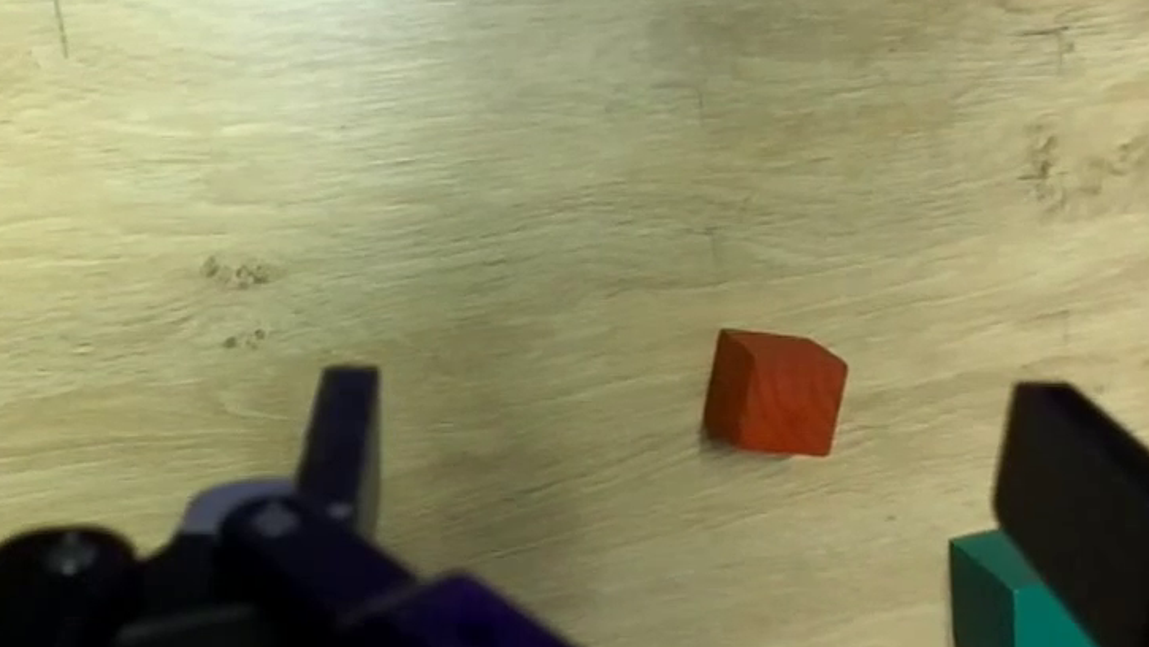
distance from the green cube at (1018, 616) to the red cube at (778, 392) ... 0.141 m
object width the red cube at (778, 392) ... 0.052 m
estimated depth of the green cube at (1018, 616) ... 0.478 m
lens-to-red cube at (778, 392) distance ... 0.458 m
